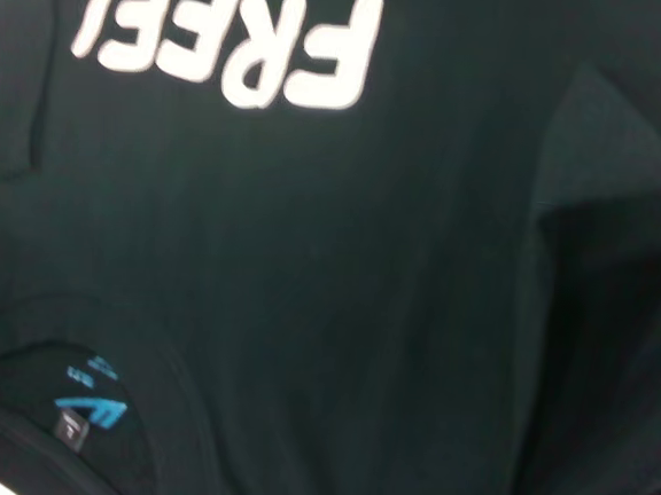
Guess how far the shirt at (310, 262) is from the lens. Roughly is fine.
26 cm

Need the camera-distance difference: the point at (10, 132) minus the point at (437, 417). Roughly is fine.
14 cm

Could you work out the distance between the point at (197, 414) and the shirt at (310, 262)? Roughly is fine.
7 cm

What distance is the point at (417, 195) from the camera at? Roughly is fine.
24 cm

